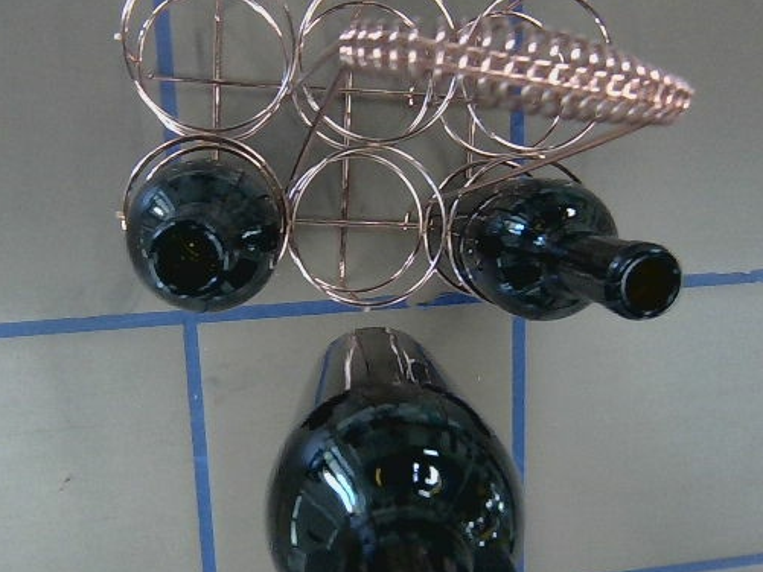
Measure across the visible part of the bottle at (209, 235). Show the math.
Physical size ~ 7.2 cm
Edge pixels: (127, 235), (280, 235)
Apparent size = 280 - 127 = 153 px
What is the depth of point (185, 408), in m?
0.50
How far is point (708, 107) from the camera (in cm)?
51.2
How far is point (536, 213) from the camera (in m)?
0.34
